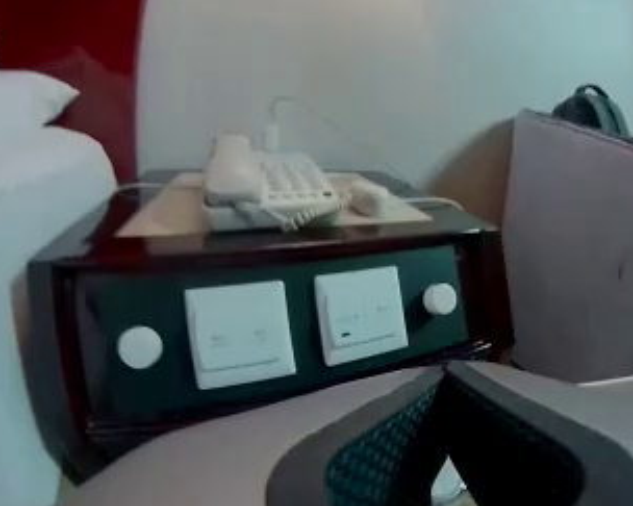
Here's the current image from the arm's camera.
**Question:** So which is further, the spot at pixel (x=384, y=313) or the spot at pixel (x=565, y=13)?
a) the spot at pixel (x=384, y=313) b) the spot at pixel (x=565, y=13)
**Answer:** b) the spot at pixel (x=565, y=13)

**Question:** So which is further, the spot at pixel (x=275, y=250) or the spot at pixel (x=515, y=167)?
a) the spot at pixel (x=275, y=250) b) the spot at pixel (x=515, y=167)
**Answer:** b) the spot at pixel (x=515, y=167)

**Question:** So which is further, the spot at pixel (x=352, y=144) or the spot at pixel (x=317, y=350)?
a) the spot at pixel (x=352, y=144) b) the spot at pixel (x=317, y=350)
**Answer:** a) the spot at pixel (x=352, y=144)

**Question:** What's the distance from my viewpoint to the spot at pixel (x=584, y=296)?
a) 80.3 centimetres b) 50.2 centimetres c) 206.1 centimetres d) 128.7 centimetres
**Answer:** b) 50.2 centimetres

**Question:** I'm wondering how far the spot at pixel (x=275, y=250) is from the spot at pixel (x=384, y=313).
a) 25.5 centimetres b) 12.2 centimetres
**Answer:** b) 12.2 centimetres

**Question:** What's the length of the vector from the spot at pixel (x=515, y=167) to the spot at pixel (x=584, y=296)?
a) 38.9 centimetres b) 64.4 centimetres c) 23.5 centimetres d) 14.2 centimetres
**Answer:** a) 38.9 centimetres

